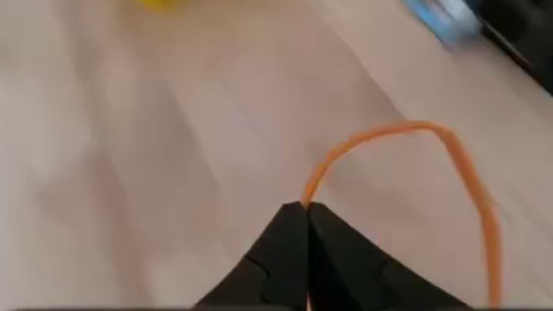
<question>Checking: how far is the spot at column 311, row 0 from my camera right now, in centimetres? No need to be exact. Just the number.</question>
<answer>25</answer>
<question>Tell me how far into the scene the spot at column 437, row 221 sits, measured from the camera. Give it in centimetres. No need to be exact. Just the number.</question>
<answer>18</answer>
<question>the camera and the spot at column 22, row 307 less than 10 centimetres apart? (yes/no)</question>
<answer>no</answer>
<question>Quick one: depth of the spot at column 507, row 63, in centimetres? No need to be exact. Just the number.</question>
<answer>20</answer>
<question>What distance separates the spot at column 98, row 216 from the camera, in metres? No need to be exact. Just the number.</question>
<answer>0.22</answer>
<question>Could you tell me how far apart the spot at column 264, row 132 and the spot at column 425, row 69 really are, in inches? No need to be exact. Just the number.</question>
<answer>3</answer>
